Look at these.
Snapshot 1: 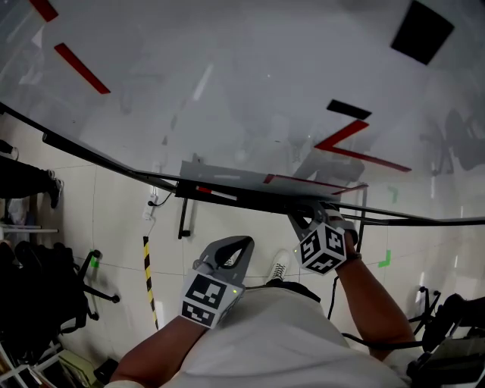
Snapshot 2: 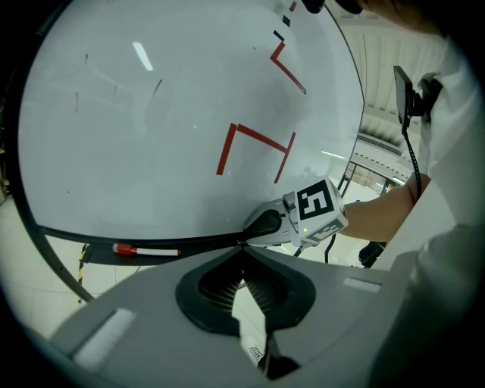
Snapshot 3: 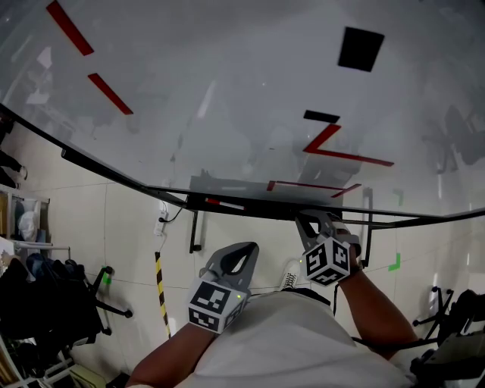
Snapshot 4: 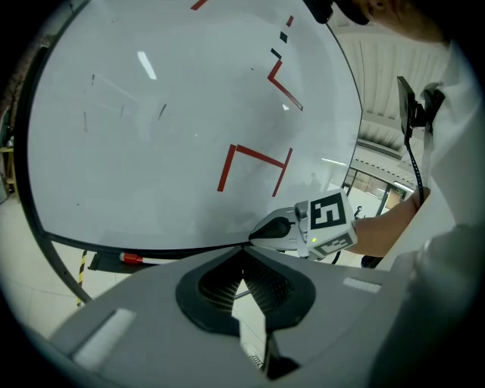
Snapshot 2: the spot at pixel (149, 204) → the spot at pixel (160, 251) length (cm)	8.1
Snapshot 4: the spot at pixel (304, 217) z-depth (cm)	18.2
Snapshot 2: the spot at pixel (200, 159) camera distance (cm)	15.3
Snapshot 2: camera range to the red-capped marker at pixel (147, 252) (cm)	14.1
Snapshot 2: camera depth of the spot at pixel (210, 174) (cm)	17.3
